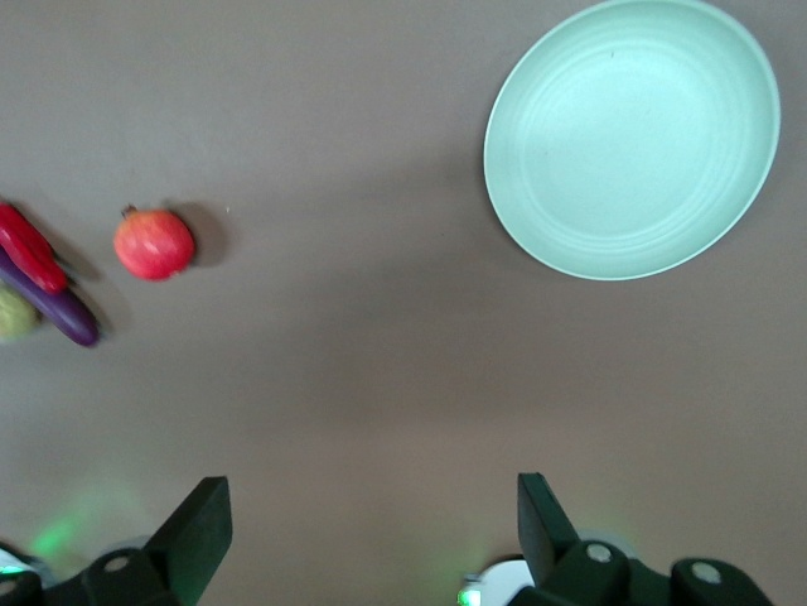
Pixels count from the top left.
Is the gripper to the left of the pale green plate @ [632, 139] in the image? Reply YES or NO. YES
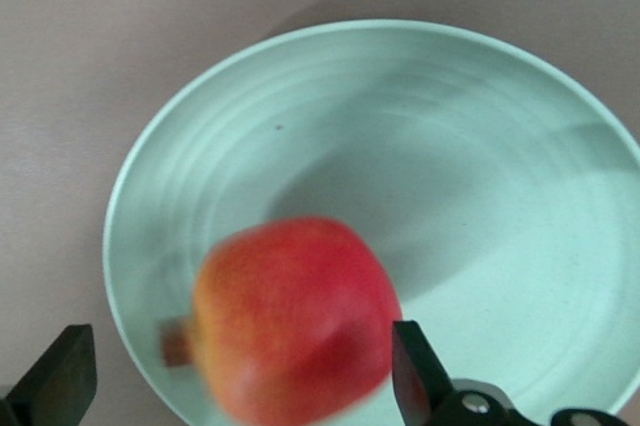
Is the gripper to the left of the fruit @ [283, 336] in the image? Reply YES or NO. YES
